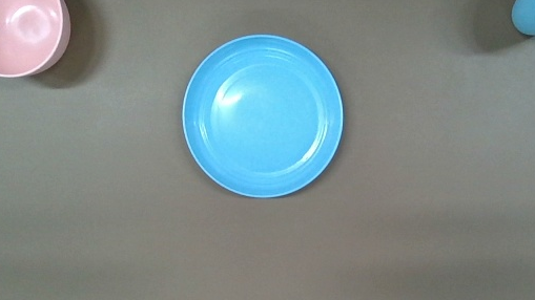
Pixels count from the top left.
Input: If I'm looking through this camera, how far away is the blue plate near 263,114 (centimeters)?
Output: Maybe 51.9 centimeters.
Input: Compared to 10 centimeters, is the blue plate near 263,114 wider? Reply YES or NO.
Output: YES.
